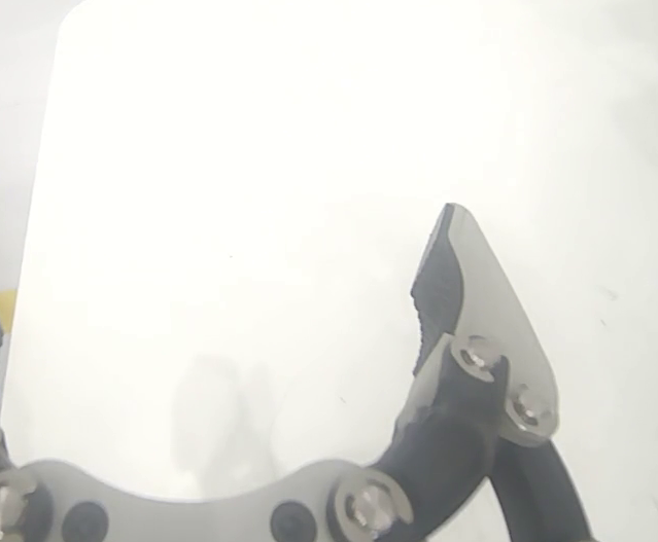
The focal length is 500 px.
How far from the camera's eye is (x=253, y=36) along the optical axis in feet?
1.178

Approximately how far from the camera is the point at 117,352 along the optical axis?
9.82 inches

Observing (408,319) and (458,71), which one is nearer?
(408,319)

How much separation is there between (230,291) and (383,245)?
0.281ft

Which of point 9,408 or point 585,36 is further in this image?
point 585,36

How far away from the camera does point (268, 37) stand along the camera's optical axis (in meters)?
0.359

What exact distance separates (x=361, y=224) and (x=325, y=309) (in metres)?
0.054

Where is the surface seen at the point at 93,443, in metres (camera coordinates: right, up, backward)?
(-0.111, -0.084, -0.230)

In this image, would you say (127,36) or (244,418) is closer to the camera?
(244,418)

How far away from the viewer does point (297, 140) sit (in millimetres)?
313

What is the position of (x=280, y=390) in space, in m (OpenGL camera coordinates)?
(-0.023, -0.056, -0.246)

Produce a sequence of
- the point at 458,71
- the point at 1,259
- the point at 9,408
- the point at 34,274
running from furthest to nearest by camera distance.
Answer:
1. the point at 1,259
2. the point at 458,71
3. the point at 34,274
4. the point at 9,408

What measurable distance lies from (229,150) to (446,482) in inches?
10.55

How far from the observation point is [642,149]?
1.018ft

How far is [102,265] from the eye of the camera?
27.1 cm

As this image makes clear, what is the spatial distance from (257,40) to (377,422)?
27.6 cm

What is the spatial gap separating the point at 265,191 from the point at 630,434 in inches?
7.91

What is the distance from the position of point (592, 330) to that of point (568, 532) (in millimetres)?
199

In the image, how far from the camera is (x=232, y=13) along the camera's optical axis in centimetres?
37.1

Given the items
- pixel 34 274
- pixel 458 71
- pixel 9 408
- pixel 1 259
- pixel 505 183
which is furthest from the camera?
pixel 1 259

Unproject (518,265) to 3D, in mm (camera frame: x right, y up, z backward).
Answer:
(92, 4, -277)

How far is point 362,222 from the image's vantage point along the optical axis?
0.287 m

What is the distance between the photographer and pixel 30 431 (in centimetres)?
23.0
